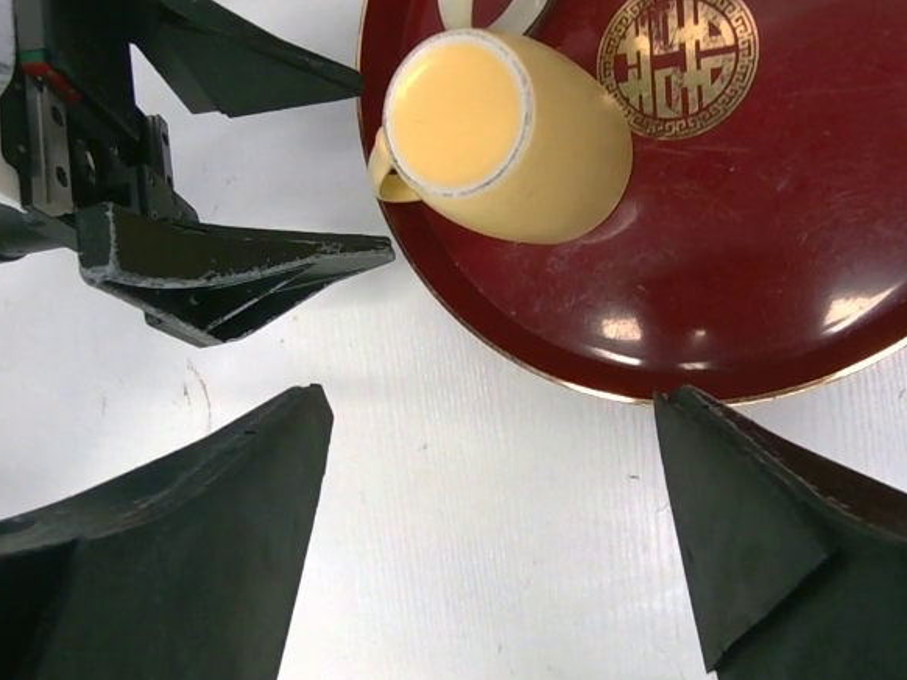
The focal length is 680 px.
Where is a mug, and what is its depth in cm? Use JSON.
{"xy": [502, 147], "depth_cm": 22.1}
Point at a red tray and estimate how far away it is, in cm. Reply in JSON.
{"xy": [818, 222], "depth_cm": 28.0}
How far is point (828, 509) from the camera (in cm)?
7.9
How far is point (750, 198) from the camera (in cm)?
28.9
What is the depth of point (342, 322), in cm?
37.6
